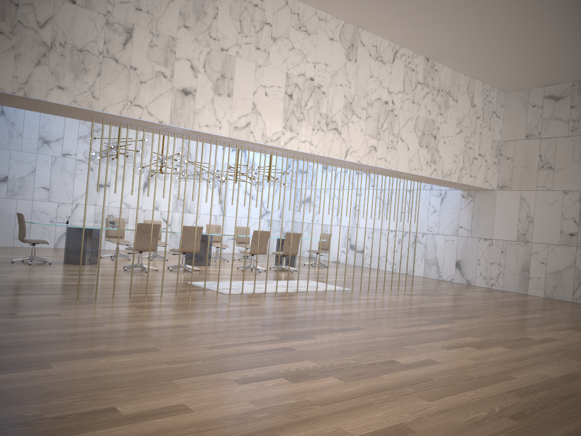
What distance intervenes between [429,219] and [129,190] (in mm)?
8839

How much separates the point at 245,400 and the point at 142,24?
538 cm

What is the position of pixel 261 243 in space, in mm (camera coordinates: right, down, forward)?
(-691, 623, 12136)

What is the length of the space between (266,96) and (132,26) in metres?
2.33

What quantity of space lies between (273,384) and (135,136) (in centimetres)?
1250

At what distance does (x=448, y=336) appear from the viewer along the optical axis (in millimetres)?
6347

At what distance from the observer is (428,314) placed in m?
7.92

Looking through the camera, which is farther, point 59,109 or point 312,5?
point 312,5

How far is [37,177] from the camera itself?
1340cm

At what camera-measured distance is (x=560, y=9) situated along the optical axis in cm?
801

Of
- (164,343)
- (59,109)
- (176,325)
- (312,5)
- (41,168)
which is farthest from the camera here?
(41,168)

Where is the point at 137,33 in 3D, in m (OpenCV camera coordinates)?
(-2.06, -2.49, 6.79)

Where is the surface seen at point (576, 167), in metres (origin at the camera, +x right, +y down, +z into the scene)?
(6.47, -1.15, 11.36)

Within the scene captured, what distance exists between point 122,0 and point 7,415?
5475 millimetres

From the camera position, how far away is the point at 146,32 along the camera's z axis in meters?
6.87

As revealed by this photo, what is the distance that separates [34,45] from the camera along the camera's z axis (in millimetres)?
6018

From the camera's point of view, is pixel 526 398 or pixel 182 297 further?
pixel 182 297

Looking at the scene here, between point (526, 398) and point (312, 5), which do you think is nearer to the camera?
point (526, 398)

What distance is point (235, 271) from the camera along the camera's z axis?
1184 cm

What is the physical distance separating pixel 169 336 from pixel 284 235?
9.19 meters

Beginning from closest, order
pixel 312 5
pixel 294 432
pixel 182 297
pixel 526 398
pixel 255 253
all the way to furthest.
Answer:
1. pixel 294 432
2. pixel 526 398
3. pixel 182 297
4. pixel 312 5
5. pixel 255 253

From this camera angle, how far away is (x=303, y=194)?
18.7m

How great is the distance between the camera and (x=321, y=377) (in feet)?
13.9
